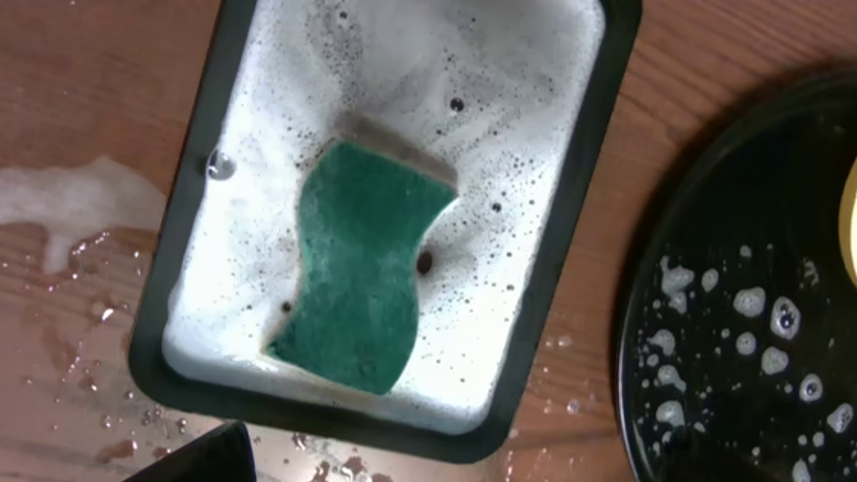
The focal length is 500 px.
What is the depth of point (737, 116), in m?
0.314
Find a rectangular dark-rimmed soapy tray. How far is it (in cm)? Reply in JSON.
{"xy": [568, 229], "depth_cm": 28.9}
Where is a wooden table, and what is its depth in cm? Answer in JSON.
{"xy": [43, 328], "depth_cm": 24.1}
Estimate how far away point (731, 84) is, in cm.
31.0
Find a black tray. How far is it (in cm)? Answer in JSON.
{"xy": [729, 380], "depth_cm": 33.0}
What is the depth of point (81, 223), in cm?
23.9
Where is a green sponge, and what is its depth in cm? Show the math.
Pixel: (354, 267)
Edge pixels: (327, 378), (395, 132)
Size in the image = √((395 - 327)² + (378 - 132)²) = 255 px
Real size ≈ 13.3 cm
Distance from the camera = focal length · real size / size in the image = 500 · 13.3 / 255 = 26.1 cm
